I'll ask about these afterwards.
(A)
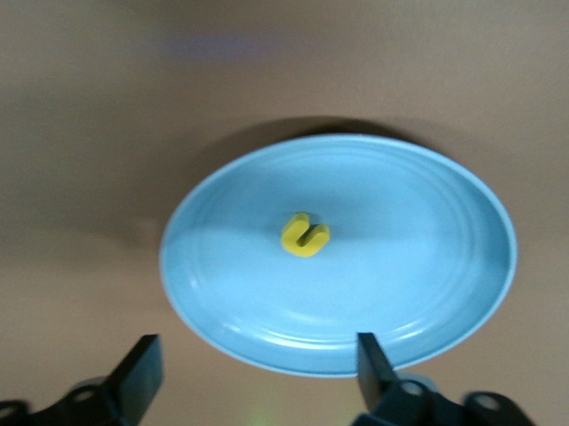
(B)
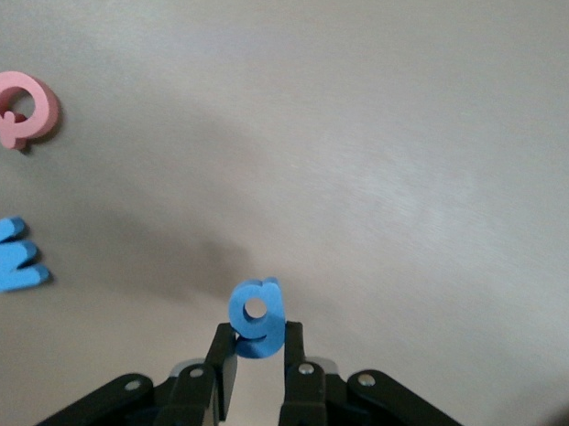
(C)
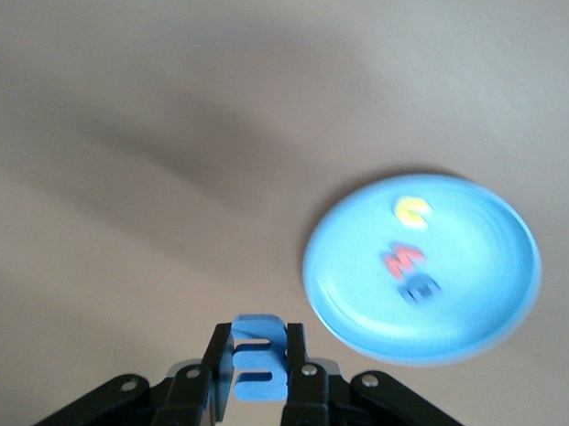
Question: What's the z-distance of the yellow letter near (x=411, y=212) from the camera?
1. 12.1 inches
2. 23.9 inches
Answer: 1.

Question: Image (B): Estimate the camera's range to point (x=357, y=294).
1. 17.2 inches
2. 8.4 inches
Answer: 2.

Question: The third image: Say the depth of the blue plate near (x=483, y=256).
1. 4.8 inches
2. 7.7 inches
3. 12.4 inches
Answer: 3.

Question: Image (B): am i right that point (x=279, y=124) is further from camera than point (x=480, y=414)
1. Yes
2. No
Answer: 2.

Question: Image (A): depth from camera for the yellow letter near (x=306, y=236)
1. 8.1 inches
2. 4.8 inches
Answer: 1.

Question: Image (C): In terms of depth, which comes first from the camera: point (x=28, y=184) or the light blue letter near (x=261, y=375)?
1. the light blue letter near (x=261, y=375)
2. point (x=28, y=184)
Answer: 1.

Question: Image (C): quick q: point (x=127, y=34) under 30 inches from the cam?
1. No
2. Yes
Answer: 2.

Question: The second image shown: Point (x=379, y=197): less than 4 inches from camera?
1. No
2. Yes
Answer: 1.

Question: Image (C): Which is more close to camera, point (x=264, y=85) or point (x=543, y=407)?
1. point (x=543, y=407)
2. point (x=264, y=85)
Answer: 2.

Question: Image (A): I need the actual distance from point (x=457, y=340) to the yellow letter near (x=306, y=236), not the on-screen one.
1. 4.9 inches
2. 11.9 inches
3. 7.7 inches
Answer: 1.

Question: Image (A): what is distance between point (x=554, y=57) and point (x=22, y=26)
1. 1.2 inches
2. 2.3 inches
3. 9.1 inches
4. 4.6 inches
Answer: 3.

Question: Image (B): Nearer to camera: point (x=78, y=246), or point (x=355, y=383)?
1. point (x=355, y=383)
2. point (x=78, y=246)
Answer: 1.

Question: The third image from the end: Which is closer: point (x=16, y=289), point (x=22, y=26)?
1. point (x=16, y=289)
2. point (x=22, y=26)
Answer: 2.

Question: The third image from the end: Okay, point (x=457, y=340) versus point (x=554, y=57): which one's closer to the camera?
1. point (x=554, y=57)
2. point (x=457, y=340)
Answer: 1.

